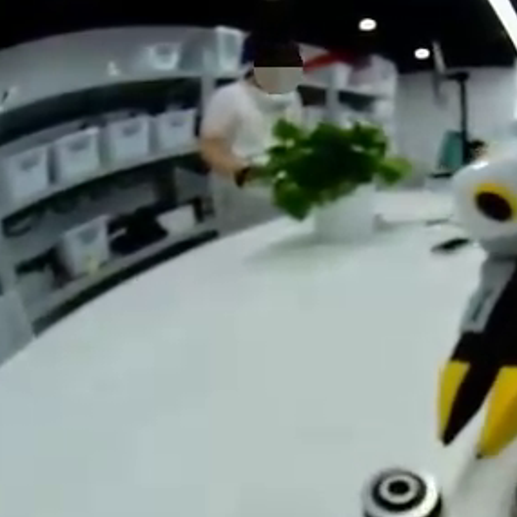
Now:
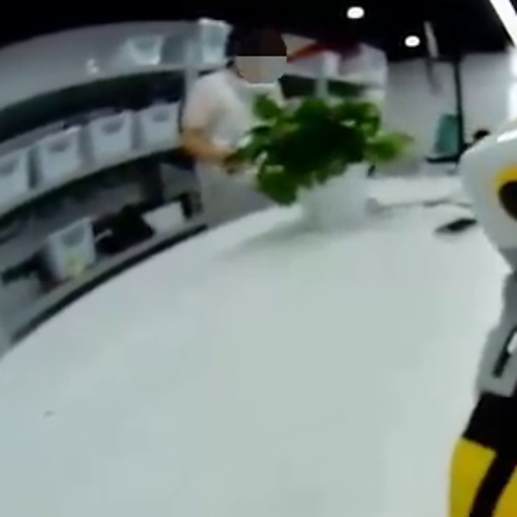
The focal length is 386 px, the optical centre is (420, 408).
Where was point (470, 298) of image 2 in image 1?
[455, 307]
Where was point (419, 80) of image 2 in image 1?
[427, 96]
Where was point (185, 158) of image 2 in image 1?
[200, 164]
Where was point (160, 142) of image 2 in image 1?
[176, 147]
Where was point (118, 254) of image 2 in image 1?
[132, 254]
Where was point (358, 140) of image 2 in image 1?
[366, 164]
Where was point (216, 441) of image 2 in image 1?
[255, 406]
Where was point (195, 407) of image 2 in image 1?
[234, 383]
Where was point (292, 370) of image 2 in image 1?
[312, 358]
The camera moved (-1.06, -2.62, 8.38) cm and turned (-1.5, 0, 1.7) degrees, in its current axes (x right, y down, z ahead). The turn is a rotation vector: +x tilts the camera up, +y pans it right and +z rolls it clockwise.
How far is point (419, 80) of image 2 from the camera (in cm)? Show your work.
In image 1: (427, 96)
Lens distortion: too large to triangulate
Estimated depth ≈ 326.9 cm
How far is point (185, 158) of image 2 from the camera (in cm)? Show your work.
In image 1: (200, 164)
Lens distortion: too large to triangulate
Estimated depth ≈ 185.7 cm
